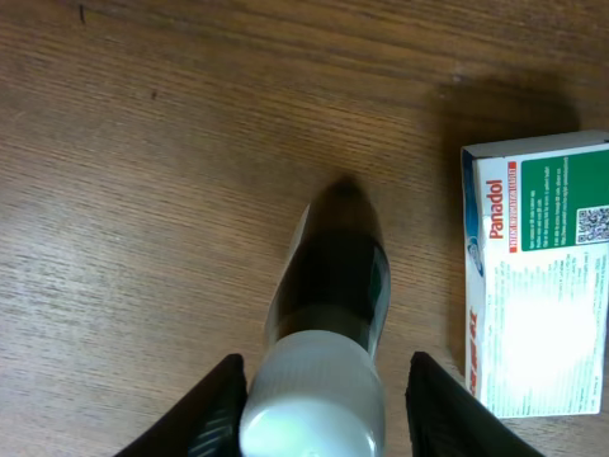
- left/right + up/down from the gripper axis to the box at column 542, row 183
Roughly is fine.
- right 3 inches, up 1 inch
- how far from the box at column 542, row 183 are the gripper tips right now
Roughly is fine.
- around 4 inches
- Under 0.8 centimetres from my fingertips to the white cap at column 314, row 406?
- no
